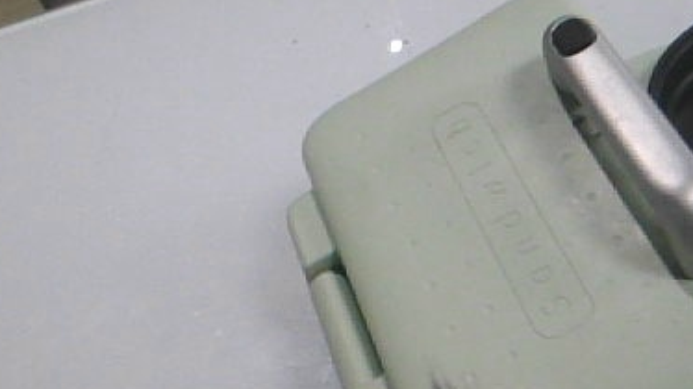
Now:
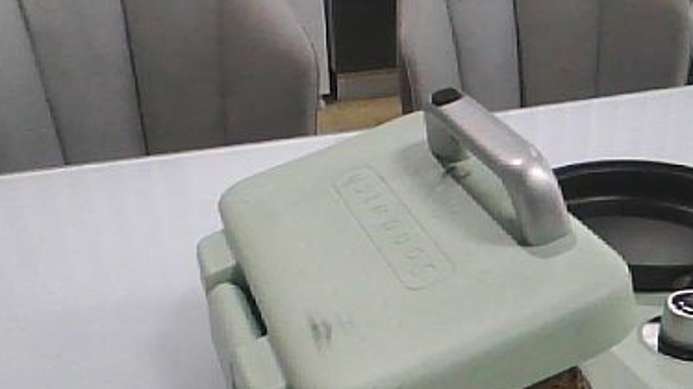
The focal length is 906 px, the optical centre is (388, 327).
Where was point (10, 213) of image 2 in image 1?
[68, 77]
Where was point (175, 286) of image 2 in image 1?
[271, 186]
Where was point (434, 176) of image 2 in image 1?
[559, 132]
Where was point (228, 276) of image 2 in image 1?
[329, 265]
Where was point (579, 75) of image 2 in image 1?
out of view
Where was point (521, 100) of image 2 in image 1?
out of view
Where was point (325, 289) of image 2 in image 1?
[442, 324]
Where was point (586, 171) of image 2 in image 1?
out of view
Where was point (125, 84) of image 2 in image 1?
out of view
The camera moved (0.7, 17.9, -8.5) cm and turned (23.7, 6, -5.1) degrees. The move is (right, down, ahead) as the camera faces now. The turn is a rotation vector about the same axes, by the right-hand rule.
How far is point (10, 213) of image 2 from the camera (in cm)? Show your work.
Same point in image 1: (68, 77)
Lens distortion: small
With the camera's turn undone = (68, 77) rotated by (-23.7, -6, 5.1) degrees = (-24, 424)
Shift in y = 424 - 213 = 211 px
Pixels from centre = 424 - 327 = 97 px
Depth = (focal length * move down - pixels from centre * move ahead) / shift = (906 * 17.9 - 97 * (-8.5)) / 211 = (16217.4 - (-824.5)) / 211 = 17041.9 / 211 = 80.8 cm
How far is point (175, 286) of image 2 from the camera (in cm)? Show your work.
Same point in image 1: (271, 186)
Lens distortion: small
With the camera's turn undone = (271, 186) rotated by (-23.7, -6, 5.1) degrees = (165, 553)
Shift in y = 553 - 286 = 267 px
Pixels from centre = 553 - 327 = 226 px
Depth = (focal length * move down - pixels from centre * move ahead) / shift = (906 * 17.9 - 226 * (-8.5)) / 267 = (16217.4 - (-1921)) / 267 = 18138.4 / 267 = 67.9 cm
